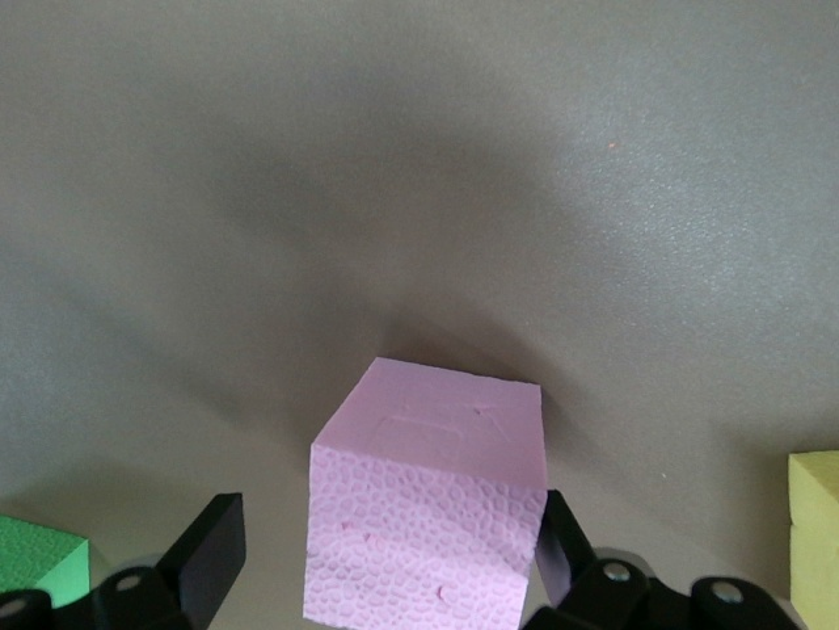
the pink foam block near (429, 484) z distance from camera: 12.2 centimetres
